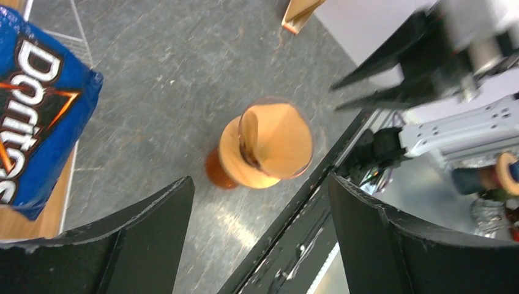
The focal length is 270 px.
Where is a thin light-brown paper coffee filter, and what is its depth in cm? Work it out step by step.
Pixel: (275, 125)
Edges: (273, 104), (280, 178)
Apparent size = sqrt((280 - 273)^2 + (178 - 104)^2) = 74 px
Physical size ≈ 10.3 cm
Depth = focal length * physical size / apparent size = 270 * 10.3 / 74 = 37.6 cm
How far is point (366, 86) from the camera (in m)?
0.803
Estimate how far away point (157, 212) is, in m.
0.097
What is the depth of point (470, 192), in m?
0.833
